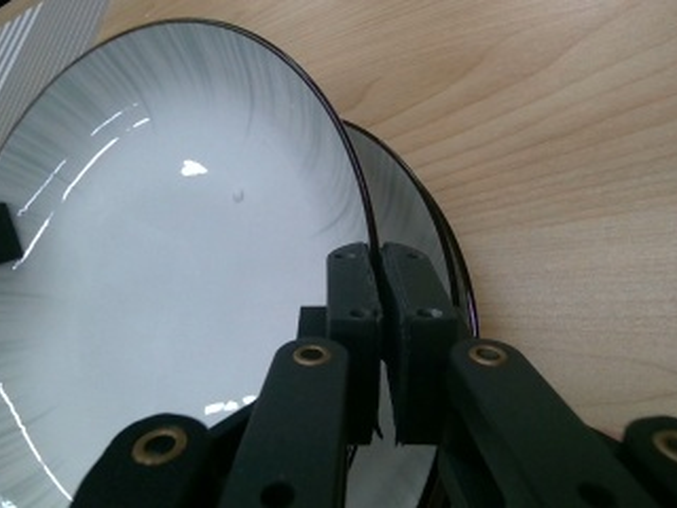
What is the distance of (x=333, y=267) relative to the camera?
92 mm

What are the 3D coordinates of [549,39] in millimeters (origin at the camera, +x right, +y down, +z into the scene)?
(80, -81, 173)

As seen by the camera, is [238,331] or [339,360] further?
[238,331]

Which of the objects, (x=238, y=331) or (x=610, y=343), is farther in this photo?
(x=238, y=331)

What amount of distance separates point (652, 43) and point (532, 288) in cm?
9.4

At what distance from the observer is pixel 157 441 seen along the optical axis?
0.182 feet

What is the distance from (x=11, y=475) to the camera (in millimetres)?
167

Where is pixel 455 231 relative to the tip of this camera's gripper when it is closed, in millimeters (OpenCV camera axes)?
(33, -16, 49)

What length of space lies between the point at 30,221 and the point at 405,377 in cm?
17.7

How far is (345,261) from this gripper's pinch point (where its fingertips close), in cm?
2.0

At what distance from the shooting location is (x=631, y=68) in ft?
0.51

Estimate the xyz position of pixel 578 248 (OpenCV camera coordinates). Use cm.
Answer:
(7.3, -0.2, 14.0)

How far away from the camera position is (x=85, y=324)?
185 millimetres

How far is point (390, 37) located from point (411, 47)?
15 mm

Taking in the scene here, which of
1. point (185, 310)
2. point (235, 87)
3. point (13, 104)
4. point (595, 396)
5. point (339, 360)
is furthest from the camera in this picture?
point (13, 104)

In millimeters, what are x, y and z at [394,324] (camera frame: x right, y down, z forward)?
(10, 12, 81)

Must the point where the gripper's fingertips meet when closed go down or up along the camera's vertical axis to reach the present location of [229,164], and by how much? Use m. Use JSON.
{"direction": "up", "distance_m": 0.040}

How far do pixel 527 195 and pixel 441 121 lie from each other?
49mm

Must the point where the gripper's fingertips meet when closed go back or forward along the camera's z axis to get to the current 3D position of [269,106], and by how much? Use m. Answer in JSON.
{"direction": "forward", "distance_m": 0.024}

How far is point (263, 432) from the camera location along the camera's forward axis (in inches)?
2.16

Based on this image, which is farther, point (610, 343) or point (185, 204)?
point (185, 204)

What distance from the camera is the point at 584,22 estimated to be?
0.554ft

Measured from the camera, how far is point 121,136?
0.573 ft

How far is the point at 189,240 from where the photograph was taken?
0.17 meters

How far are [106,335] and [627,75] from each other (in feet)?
0.70

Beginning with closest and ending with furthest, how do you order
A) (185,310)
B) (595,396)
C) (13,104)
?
(595,396) < (185,310) < (13,104)

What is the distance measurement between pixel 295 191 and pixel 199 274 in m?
0.06
